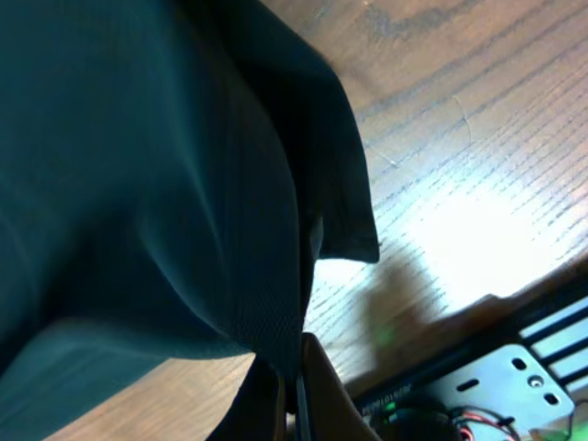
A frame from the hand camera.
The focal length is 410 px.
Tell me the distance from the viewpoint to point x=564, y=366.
26.1 cm
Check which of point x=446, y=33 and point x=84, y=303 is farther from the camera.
Point x=84, y=303
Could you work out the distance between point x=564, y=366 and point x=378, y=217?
15.4 cm
